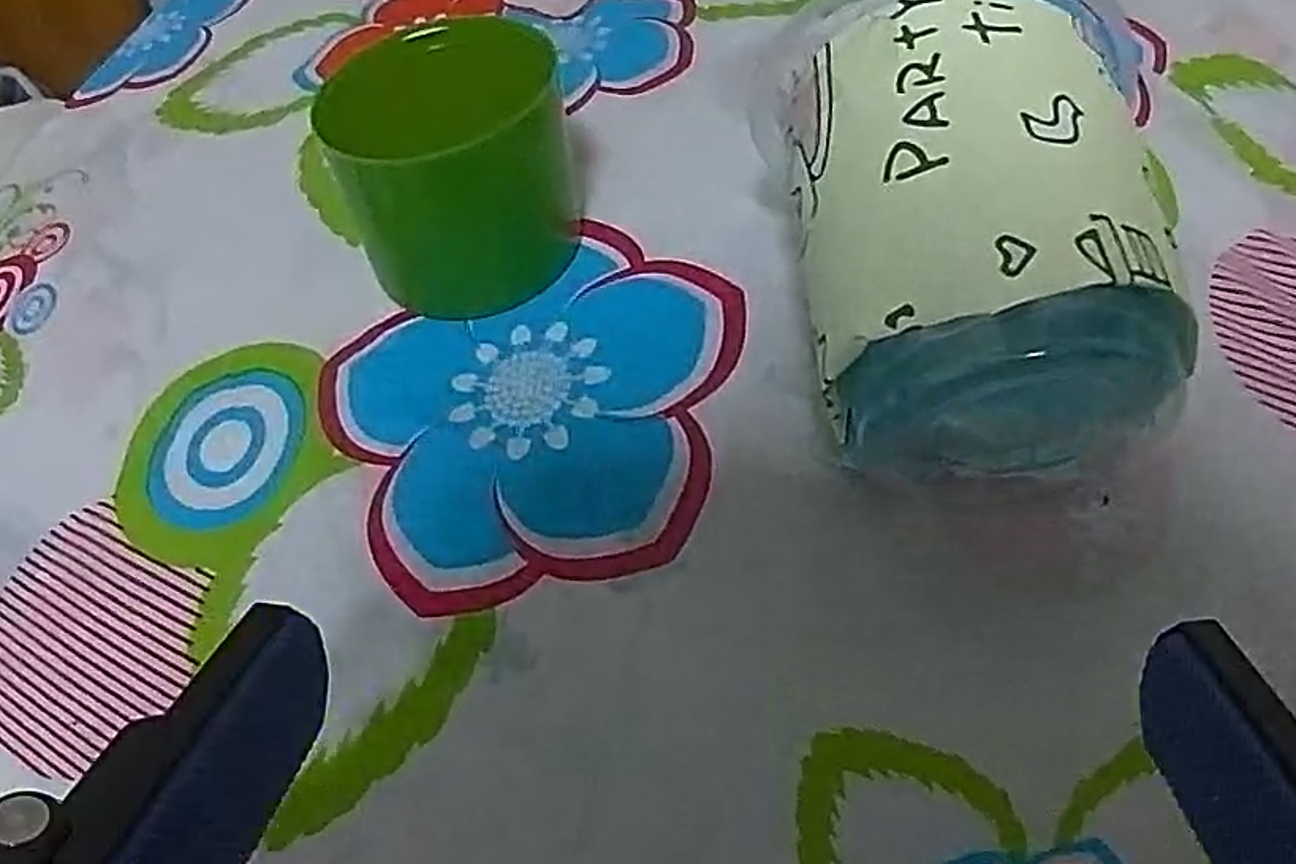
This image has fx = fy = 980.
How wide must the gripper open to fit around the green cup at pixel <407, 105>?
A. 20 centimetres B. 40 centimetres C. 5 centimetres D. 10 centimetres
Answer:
C
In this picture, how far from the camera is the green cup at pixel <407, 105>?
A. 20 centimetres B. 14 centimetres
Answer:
A
